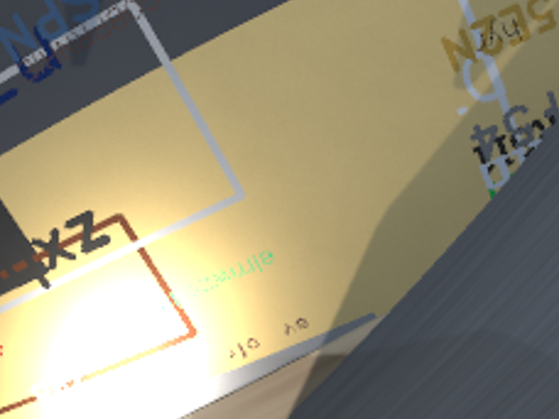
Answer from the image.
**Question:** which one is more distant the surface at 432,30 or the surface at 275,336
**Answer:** The surface at 275,336.

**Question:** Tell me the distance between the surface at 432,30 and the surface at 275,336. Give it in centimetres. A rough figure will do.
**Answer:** Around 9 centimeters.

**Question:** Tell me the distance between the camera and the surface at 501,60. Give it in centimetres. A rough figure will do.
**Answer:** Around 16 centimeters.

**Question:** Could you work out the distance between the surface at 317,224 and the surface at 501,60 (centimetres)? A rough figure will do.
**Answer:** Around 6 centimeters.

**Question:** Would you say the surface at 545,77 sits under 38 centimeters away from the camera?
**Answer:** Yep.

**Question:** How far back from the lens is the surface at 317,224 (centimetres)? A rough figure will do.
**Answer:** Around 18 centimeters.

